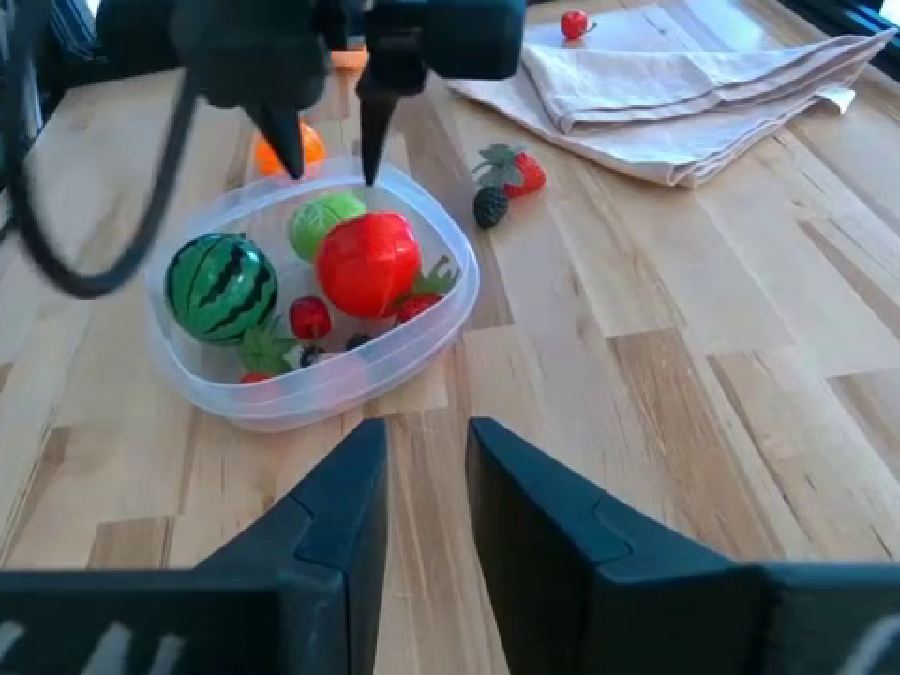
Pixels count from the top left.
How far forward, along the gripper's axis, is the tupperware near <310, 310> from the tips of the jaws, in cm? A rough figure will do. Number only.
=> 21
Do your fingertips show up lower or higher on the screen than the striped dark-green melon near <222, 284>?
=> Lower
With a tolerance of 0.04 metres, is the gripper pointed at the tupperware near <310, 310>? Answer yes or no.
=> No
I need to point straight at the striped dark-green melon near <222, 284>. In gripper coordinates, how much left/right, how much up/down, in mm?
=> left by 89, then down by 24
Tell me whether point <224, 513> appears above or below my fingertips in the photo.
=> Below
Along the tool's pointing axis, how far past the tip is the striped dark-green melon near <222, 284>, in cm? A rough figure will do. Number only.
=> 20
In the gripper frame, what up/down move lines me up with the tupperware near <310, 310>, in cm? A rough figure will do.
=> down by 4
